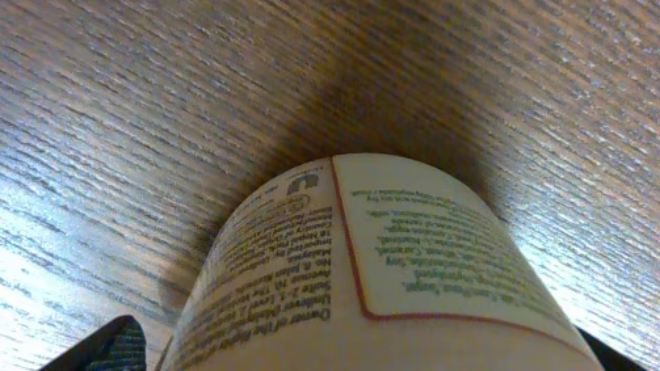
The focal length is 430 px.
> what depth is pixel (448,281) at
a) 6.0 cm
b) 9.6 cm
a
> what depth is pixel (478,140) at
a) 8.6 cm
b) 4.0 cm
a
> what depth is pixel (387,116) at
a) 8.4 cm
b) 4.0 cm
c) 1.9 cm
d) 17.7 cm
a
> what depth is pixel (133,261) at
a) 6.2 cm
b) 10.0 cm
b
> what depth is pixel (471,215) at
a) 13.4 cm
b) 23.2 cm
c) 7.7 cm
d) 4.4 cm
c
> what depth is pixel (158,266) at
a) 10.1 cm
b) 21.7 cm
a
